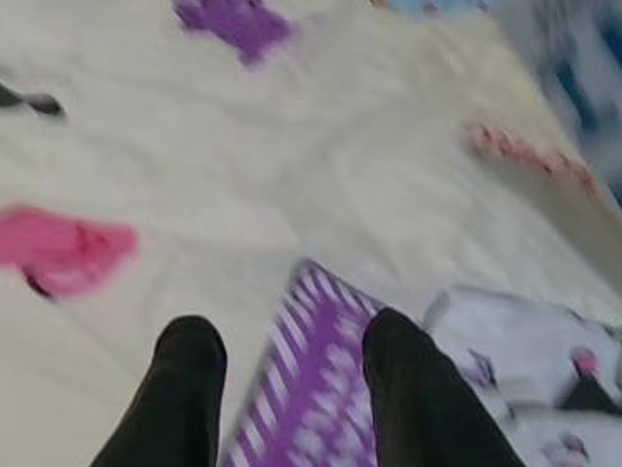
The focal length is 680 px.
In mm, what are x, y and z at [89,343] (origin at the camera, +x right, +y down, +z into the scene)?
(-83, 42, 250)

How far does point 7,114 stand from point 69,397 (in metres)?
0.22

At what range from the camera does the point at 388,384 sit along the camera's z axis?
0.308 feet

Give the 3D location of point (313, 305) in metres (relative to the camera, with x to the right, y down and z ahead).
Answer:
(0.001, 0.029, 0.281)

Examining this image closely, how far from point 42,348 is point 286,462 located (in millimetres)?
99

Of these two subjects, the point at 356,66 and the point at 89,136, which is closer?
the point at 89,136

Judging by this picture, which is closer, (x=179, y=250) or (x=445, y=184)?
(x=179, y=250)

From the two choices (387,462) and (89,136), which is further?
(89,136)

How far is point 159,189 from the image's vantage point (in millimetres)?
347

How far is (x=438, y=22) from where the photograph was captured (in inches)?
21.97

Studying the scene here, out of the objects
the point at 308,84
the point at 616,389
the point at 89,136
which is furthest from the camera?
the point at 308,84

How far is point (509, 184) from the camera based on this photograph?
1.280ft

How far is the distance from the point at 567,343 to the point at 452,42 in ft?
0.99

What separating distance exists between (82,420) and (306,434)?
3.05 inches

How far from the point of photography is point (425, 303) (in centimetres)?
30.8

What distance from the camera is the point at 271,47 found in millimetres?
500

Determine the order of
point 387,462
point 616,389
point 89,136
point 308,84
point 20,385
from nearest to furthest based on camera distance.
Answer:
1. point 387,462
2. point 20,385
3. point 616,389
4. point 89,136
5. point 308,84

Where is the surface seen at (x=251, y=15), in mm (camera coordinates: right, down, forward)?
(-47, -171, 537)

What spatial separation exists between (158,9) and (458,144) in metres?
0.26

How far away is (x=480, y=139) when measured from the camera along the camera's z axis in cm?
42.5

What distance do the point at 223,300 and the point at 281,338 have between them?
1.17 inches

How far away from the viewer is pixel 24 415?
22.8 cm

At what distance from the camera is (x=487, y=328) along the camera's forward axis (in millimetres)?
302
